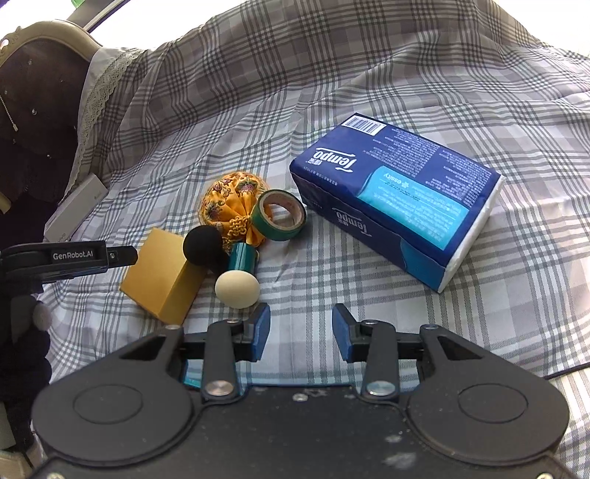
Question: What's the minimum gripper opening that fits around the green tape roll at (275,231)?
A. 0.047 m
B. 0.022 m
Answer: A

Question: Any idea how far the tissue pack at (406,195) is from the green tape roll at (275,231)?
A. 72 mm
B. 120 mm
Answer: B

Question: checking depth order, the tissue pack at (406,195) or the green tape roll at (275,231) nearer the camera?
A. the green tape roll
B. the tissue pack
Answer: B

